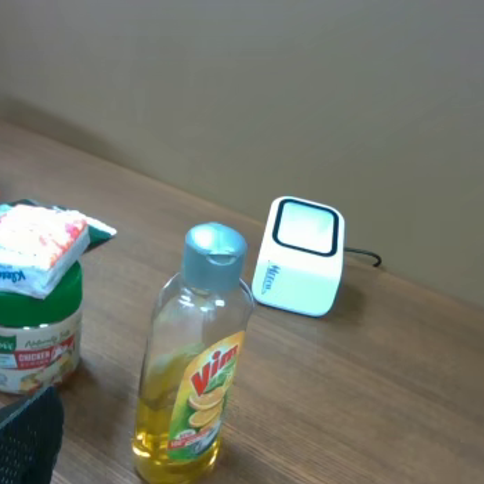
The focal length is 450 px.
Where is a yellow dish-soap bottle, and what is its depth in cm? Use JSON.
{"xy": [205, 304], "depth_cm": 22.6}
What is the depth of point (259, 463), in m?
0.30
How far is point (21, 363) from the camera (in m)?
0.29
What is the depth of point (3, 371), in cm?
29.2
